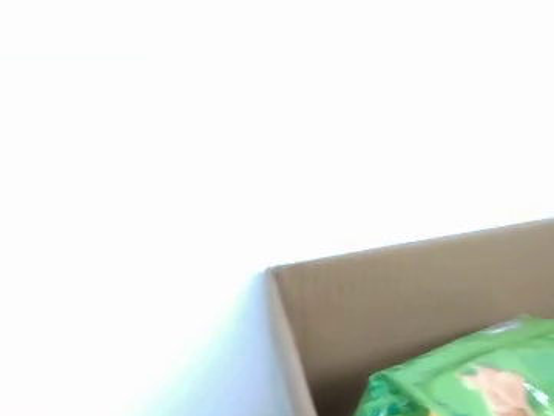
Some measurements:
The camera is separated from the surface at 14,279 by 0.569 m.
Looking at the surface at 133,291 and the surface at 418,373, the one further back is the surface at 133,291.
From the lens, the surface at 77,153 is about 0.528 m away.
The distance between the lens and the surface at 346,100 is 0.541 m.
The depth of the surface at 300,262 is 0.600 m.
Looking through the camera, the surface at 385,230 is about 0.603 m away.
